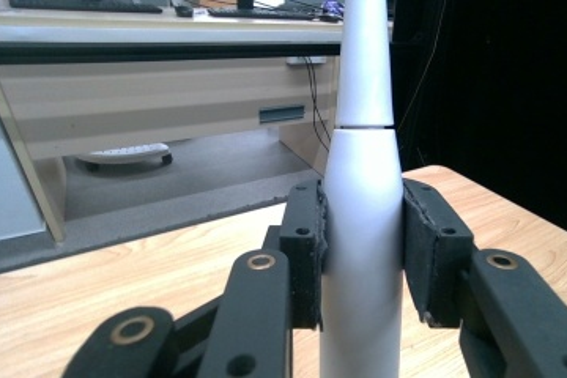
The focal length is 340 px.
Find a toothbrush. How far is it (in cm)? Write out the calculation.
Pixel: (363, 237)
Endpoints: (323, 188), (402, 189)
Size in the image = √((402 − 323)² + (189 − 188)²) = 79 px
True size ≈ 2.1 cm
Distance = focal length × true size / size in the image = 340 × 2.1 / 79 = 9.0 cm
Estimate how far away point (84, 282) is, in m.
0.325
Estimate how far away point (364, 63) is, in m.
0.092
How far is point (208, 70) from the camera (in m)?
1.214
